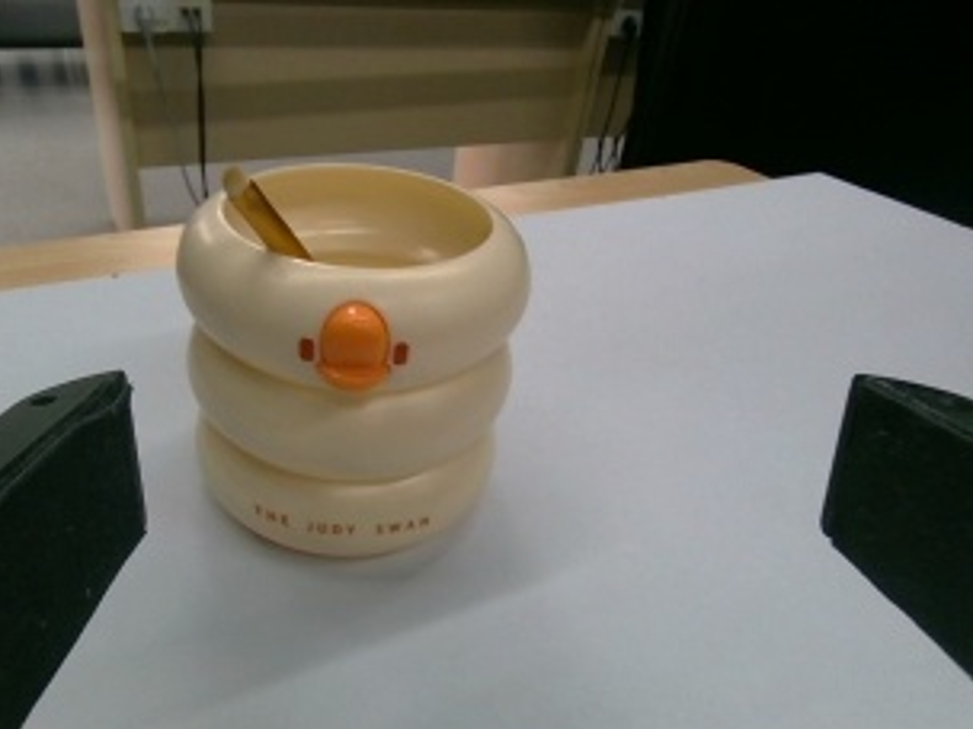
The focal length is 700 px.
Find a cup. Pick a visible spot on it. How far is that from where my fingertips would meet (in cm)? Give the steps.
Where the fingertips would meet: pixel (471, 395), depth ≈ 11.2 cm
Cup: pixel (353, 356), depth ≈ 16.7 cm
Forward = object depth - fingertip depth = 16.7 - 11.2 = 5.5 cm
Right of the fingertips ≈ -2.3 cm
Down from the fingertips ≈ -0.8 cm
Distance = sqrt(forward^2 + right^2 + down^2) = sqrt(5.5^2 + (-2.3)^2 + (-0.8)^2) = 6.0 cm
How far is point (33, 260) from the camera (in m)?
0.412
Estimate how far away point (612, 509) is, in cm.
25.2
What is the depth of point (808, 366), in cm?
34.4
